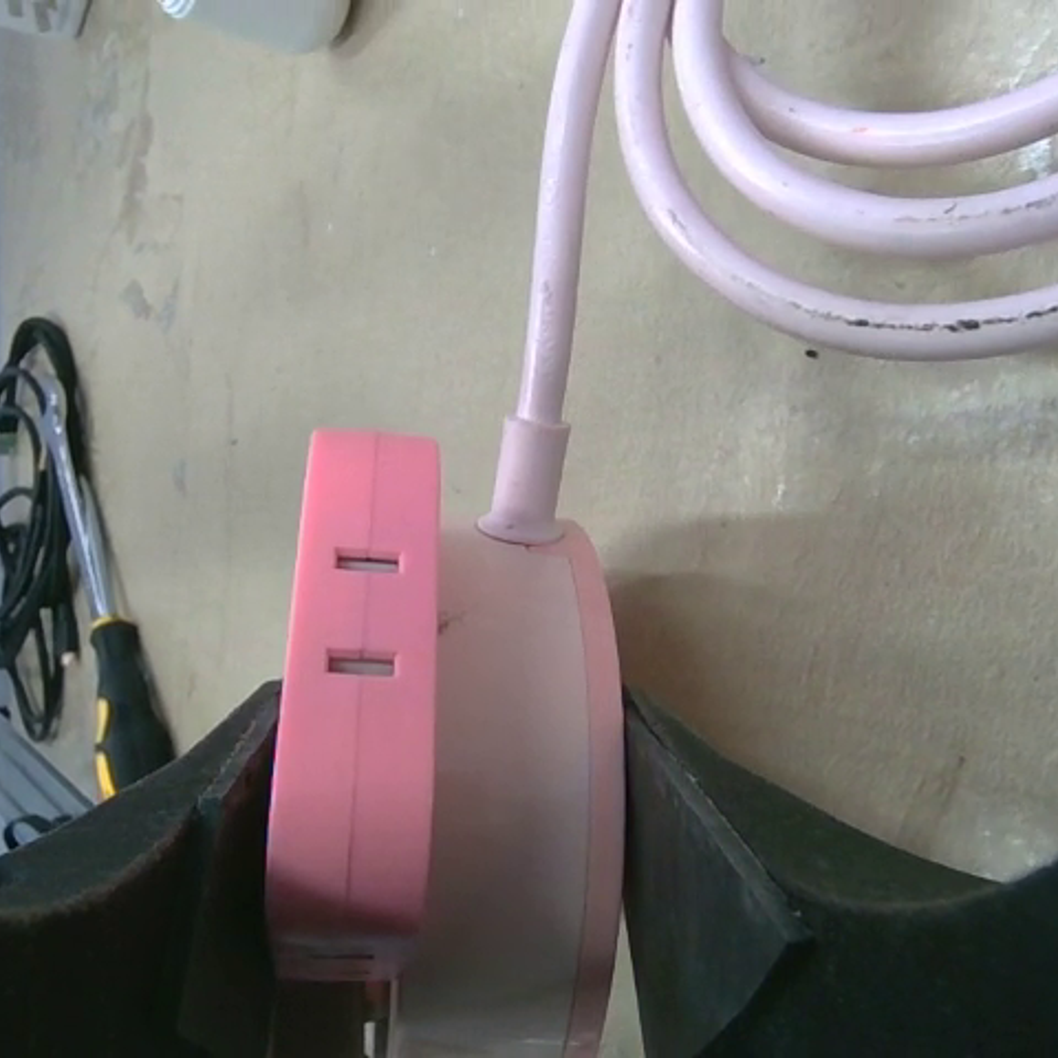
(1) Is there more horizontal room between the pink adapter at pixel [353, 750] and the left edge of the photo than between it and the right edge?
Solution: No.
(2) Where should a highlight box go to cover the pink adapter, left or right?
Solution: Left.
